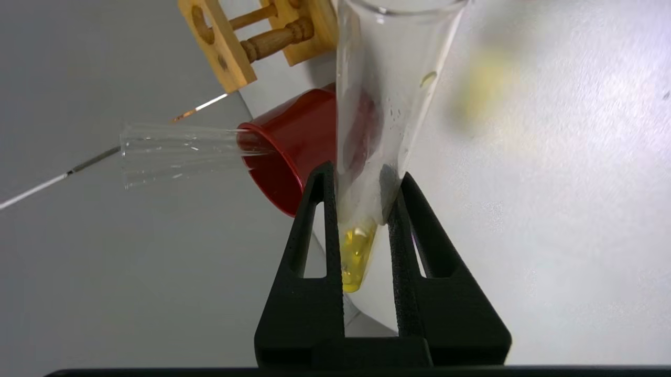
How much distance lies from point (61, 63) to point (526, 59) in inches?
15.44

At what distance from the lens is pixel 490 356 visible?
6.5 cm

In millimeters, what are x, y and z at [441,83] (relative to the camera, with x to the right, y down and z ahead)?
(68, -64, 210)

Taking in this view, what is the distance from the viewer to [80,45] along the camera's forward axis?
328 millimetres

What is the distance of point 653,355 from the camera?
21.0cm

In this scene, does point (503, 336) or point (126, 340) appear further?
point (126, 340)

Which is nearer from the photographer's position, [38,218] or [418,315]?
[418,315]

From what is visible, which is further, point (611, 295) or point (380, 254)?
point (380, 254)

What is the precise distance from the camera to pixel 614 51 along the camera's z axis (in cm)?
14.2

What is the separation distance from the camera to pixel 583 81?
0.510ft

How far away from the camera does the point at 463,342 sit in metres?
0.065

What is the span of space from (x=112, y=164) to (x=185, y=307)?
19.0 centimetres

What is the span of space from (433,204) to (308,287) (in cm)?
21.9

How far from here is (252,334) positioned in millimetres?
473

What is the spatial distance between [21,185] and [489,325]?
0.408m

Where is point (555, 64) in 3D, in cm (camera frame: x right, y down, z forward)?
(10.7, -5.8, 16.0)

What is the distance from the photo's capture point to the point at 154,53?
36.5 cm

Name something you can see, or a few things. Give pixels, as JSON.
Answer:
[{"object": "yellow liquid", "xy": [355, 253]}]
